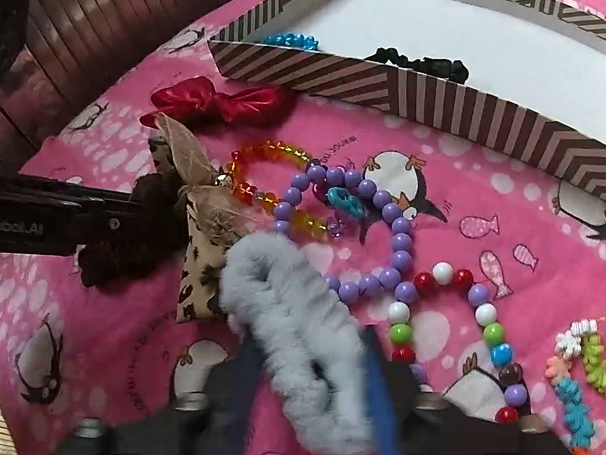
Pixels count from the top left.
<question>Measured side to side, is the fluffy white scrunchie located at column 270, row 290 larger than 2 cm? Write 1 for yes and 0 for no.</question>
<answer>1</answer>
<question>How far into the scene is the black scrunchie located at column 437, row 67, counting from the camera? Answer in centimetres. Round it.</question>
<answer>About 20 cm.</answer>
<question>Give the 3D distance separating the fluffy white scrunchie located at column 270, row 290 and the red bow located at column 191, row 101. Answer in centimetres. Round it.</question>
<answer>About 17 cm.</answer>
